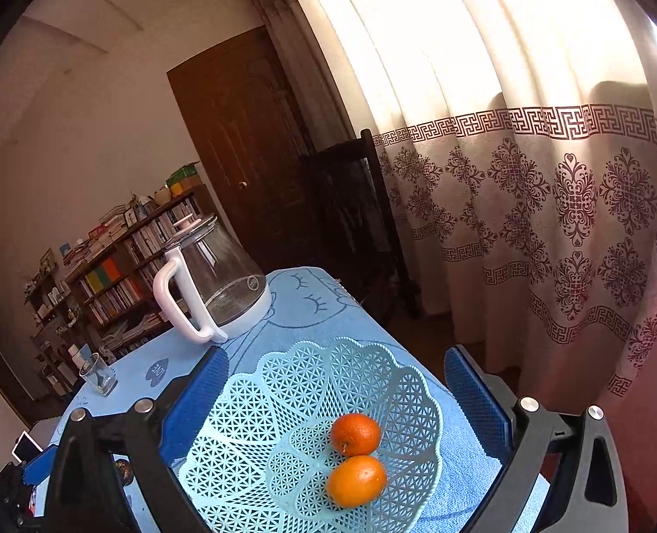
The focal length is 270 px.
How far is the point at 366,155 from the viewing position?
3.356 feet

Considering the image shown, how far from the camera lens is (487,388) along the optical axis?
72 millimetres

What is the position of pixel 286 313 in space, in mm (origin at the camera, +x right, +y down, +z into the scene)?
(-67, 75, 421)

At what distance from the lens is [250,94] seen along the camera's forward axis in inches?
64.24

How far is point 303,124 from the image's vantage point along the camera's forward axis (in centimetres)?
177.8

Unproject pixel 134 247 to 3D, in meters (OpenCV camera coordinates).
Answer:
(-1.491, -0.153, 1.696)

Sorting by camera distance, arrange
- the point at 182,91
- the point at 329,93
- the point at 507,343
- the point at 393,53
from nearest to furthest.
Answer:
the point at 393,53
the point at 507,343
the point at 329,93
the point at 182,91

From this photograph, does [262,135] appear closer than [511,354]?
No

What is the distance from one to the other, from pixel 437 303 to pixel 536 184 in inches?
31.55

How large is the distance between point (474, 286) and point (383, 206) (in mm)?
498

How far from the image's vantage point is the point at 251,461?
0.199 meters

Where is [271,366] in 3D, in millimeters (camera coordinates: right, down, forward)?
(-58, 101, 257)

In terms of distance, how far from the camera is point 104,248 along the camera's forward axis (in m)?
1.576

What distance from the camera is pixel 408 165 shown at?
938mm

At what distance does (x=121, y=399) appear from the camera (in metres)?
0.356

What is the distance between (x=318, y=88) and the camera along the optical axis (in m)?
1.316

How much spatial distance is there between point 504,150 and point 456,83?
7.35 inches

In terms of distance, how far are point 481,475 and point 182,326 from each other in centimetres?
39.4

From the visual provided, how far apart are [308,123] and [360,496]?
5.758ft

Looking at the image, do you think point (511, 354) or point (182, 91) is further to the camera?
point (182, 91)

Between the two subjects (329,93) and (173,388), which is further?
(329,93)

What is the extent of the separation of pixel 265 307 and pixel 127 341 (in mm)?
2247

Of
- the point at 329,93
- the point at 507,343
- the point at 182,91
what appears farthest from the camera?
the point at 182,91
